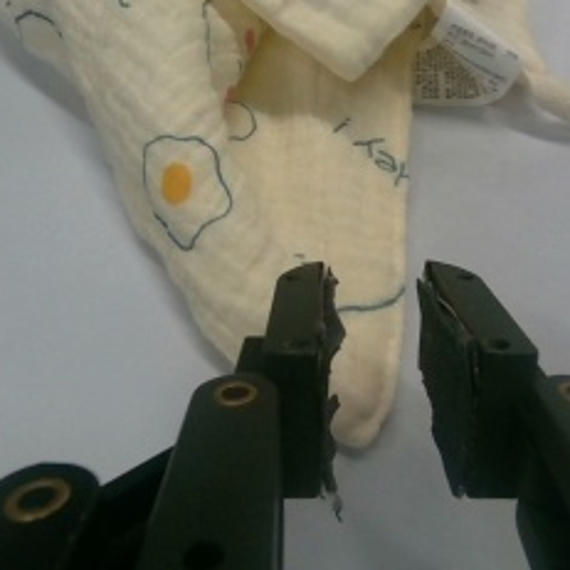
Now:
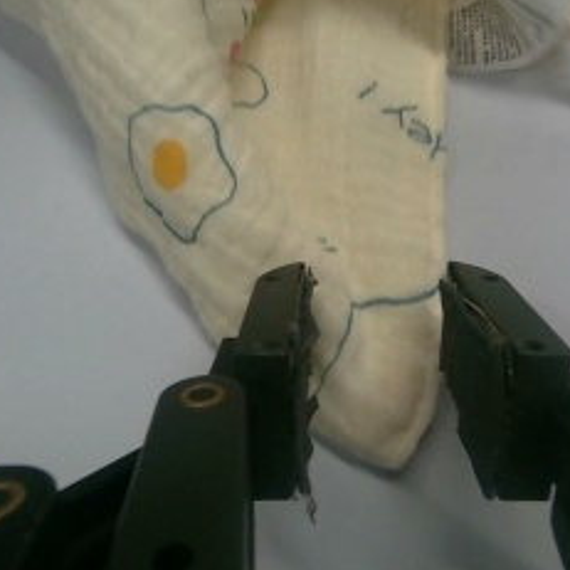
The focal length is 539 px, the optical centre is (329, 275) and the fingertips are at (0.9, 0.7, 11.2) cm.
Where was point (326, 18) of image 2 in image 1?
[306, 66]
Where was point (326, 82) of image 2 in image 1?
[306, 119]
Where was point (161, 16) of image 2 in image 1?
[175, 63]
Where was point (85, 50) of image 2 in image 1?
[111, 89]
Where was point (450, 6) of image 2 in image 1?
[417, 46]
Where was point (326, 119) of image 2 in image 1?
[306, 151]
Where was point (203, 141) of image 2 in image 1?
[205, 166]
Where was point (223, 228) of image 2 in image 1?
[218, 236]
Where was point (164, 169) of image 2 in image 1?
[171, 187]
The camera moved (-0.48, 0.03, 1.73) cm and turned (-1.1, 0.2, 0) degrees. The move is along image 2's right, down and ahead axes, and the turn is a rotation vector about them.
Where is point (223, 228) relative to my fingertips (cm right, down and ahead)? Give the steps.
In image 1: (218, 236)
Lens distortion: small
With the camera's turn undone = (218, 236) rotated by (1.1, -0.2, 0) degrees = (216, 226)
Shift in x = 216 - 223 = -7 px, too small to triangulate
Depth ~ 10.7 cm
Right of the camera = (x - centre x) * depth / focal length = (223 - 329) * 10.7 / 539 = -2.1 cm
Down from the camera = (y - centre y) * depth / focal length = (228 - 275) * 10.7 / 539 = -0.9 cm
From the fingertips = (right, down, depth) - fingertips = (-2.1, -0.9, 10.7) - (0.9, 0.7, 11.2) = (-3.0, -1.6, -0.5) cm
Between the fingers? maybe
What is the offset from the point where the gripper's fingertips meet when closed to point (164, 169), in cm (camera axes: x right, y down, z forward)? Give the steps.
In image 1: (171, 187)
Lens distortion: small, but there's too little parallax to triangulate reliably
Depth ~ 10.6 cm
Right of the camera = (x - centre x) * depth / focal length = (164 - 329) * 10.6 / 539 = -3.2 cm
Down from the camera = (y - centre y) * depth / focal length = (169 - 275) * 10.6 / 539 = -2.1 cm
From the fingertips = (right, down, depth) - fingertips = (-3.2, -2.1, 10.6) - (0.9, 0.7, 11.2) = (-4.1, -2.8, -0.6) cm
Between the fingers? no
